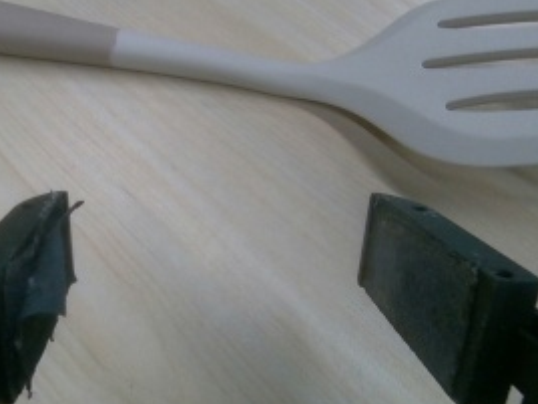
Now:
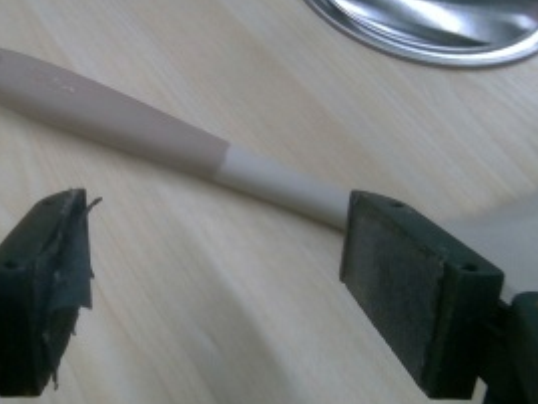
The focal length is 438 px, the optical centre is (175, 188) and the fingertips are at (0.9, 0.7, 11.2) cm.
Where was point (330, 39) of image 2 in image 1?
out of view
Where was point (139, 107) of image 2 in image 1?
[31, 12]
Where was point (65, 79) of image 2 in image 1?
out of view
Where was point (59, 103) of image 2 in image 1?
out of view
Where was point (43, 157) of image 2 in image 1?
out of view
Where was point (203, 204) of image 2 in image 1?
[106, 88]
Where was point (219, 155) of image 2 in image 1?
[112, 40]
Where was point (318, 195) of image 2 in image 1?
[210, 59]
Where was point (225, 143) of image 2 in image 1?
[114, 29]
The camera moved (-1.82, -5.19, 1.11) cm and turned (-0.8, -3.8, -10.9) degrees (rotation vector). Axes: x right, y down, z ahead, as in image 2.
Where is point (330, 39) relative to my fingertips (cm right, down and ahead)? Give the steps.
Match in image 1: out of view, so can't triangulate
Depth ≈ 20.7 cm
Right of the camera = (x - centre x) · depth / focal length = (330 - 175) · 20.7 / 438 = 7.3 cm
Down from the camera = (y - centre y) · depth / focal length = (39 - 188) · 20.7 / 438 = -7.0 cm
From the fingertips = (right, down, depth) - fingertips = (7.3, -7.0, 20.7) - (0.9, 0.7, 11.2) = (6.4, -7.7, 9.5) cm
Between the fingers? no
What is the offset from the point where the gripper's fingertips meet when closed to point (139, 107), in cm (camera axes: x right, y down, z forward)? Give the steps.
Match in image 1: (31, 12)
Lens distortion: small
With the camera's turn undone = (31, 12) rotated by (0.8, 3.8, 10.9) degrees = (97, -13)
Parallax in y = -13 - 107 = -120 px
Pixels from centre = -13 - 188 = -201 px
Depth = (focal length · move down - pixels from centre · move ahead) / parallax = (438 · (-5.19) - (-201) · 1.11) / (-120) = (-2273.22 - (-223.11)) / (-120) = -2050.11 / (-120) = 17.1 cm
Right of the camera = (x - centre x) · depth / focal length = (139 - 175) · 17.1 / 438 = -1.4 cm
Down from the camera = (y - centre y) · depth / focal length = (107 - 188) · 17.1 / 438 = -3.2 cm
From the fingertips = (right, down, depth) - fingertips = (-1.4, -3.2, 17.1) - (0.9, 0.7, 11.2) = (-2.3, -3.9, 5.9) cm
Between the fingers? no
